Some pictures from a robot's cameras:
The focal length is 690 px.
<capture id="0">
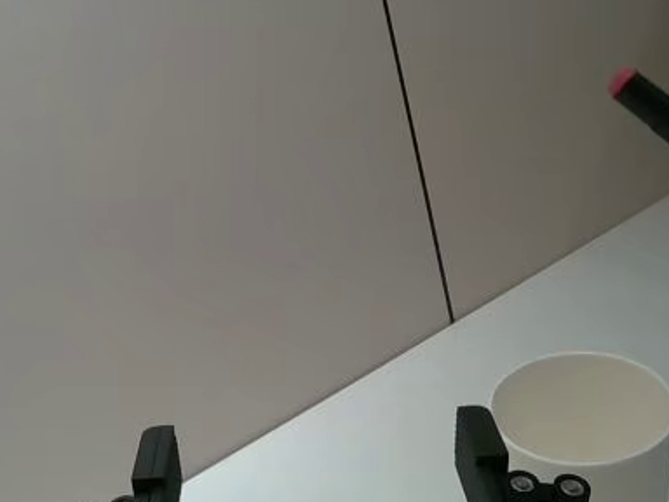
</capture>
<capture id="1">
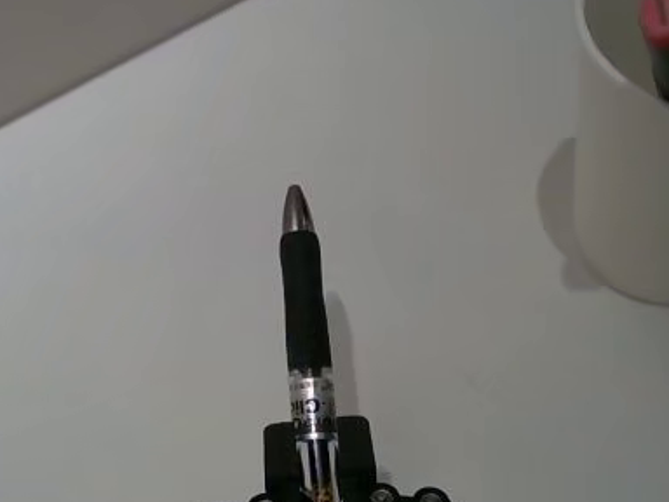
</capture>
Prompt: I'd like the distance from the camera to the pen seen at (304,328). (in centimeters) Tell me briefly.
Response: Its depth is about 17.9 centimeters.

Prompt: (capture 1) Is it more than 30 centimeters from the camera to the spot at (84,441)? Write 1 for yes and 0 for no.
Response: 0

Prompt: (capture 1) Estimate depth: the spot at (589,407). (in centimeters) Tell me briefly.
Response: Close to 23.9 centimeters.

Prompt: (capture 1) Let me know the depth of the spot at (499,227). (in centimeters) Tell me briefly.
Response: It's roughly 28.1 centimeters from the lens.

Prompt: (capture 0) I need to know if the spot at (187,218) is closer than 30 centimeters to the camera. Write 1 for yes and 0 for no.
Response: 0

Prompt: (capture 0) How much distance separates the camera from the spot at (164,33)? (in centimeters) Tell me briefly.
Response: It's roughly 44.8 centimeters from the lens.

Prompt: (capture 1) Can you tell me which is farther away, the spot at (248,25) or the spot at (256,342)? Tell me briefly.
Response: The more distant is the spot at (248,25).

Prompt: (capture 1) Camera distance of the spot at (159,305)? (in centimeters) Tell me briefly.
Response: 28.2 centimeters, roughly.

